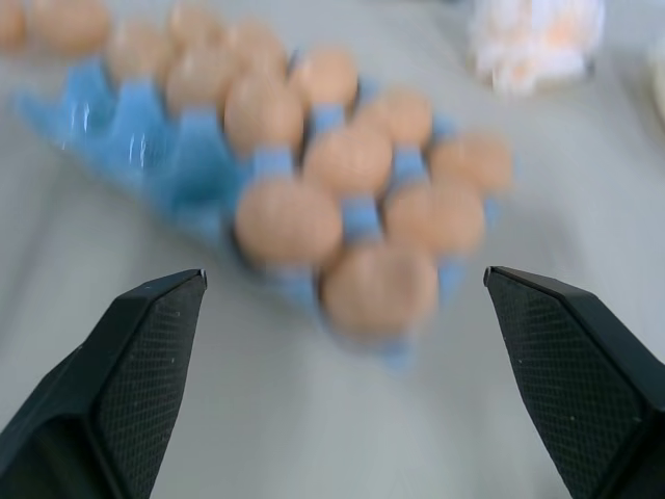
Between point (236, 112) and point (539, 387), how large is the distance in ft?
0.62

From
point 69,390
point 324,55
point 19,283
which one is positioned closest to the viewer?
point 69,390

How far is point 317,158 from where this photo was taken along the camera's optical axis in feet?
0.66

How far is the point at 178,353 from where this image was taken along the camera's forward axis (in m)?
0.08

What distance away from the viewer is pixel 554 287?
0.08m

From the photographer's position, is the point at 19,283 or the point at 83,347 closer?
the point at 83,347

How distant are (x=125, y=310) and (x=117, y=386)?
1.5cm

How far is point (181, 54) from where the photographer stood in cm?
25.1

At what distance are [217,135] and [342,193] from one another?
0.240 feet

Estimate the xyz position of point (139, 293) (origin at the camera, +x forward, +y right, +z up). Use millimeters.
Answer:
(77, -35, -9)

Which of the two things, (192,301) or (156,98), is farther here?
(156,98)

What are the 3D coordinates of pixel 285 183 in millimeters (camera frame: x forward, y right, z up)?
(177, -18, 28)

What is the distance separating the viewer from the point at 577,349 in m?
0.07

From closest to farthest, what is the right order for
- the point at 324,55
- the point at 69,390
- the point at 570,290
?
1. the point at 69,390
2. the point at 570,290
3. the point at 324,55

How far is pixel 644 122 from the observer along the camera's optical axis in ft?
1.05

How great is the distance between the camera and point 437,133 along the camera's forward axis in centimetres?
23.2

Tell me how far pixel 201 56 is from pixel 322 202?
0.12 m

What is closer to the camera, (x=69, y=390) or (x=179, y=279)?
(x=69, y=390)

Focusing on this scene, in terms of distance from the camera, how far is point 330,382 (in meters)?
0.17

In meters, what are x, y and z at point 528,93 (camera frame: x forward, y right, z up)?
(0.335, 0.167, 0.129)

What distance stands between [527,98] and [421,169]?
0.19 meters

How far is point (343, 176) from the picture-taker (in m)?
0.20

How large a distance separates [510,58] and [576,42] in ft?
0.16
